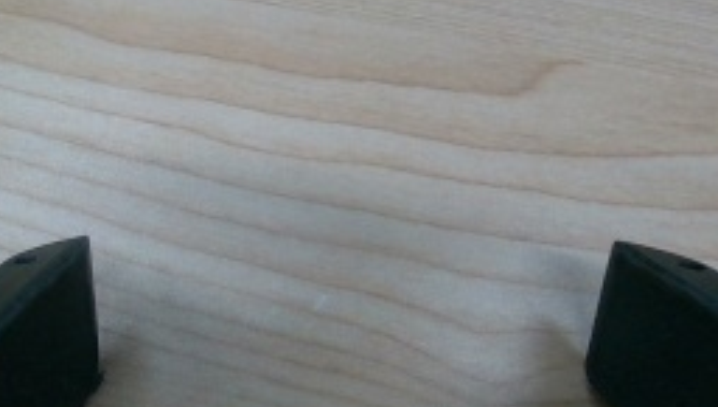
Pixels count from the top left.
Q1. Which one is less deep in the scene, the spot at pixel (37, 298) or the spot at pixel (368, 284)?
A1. the spot at pixel (37, 298)

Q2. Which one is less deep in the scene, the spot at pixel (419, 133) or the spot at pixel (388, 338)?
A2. the spot at pixel (388, 338)

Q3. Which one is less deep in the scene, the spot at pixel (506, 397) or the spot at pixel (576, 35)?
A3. the spot at pixel (506, 397)

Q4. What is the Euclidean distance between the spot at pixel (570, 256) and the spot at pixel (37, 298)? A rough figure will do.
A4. 0.09 meters

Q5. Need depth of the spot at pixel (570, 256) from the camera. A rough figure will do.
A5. 0.12 meters

